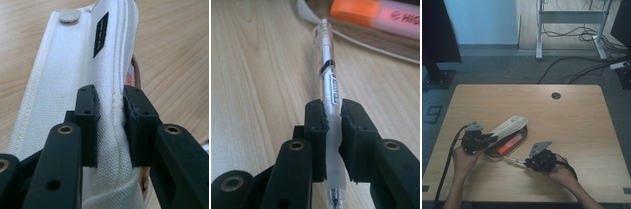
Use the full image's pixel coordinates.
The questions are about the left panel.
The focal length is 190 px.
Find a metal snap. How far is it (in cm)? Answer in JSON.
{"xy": [70, 16], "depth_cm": 24.3}
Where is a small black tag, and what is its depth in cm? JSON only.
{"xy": [101, 33], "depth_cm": 15.3}
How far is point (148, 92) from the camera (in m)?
0.23
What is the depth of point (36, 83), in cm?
19.5
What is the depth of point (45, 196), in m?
0.05
